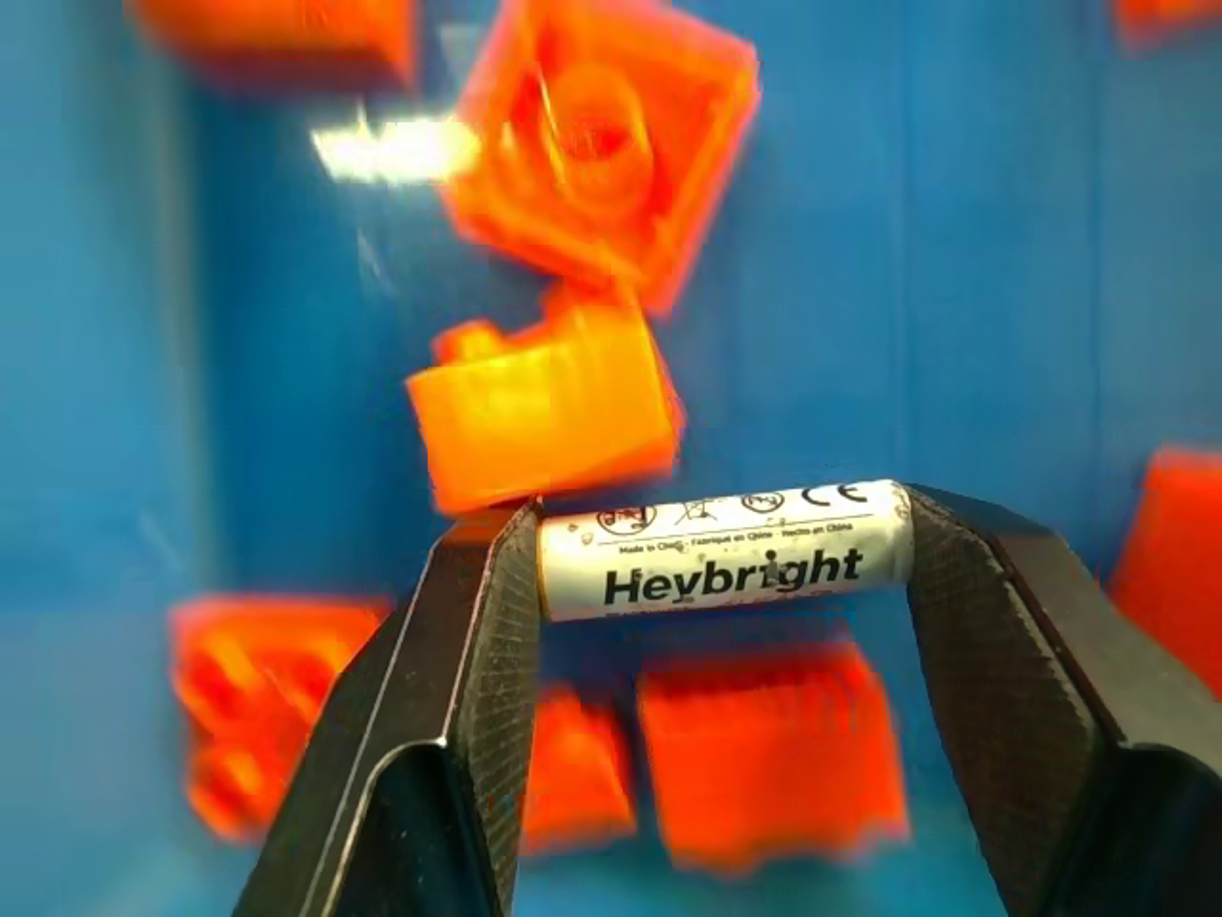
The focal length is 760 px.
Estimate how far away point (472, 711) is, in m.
0.065
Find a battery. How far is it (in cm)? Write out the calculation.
Position in the image: (722, 547)
Endpoints: (540, 571), (914, 531)
Apparent size = √((914 − 540)² + (571 − 531)²) = 376 px
True size ≈ 4.8 cm
Depth = focal length × true size ÷ apparent size = 760 × 4.8 ÷ 376 = 9.7 cm
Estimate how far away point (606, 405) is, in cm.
9.6
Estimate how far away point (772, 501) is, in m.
0.098
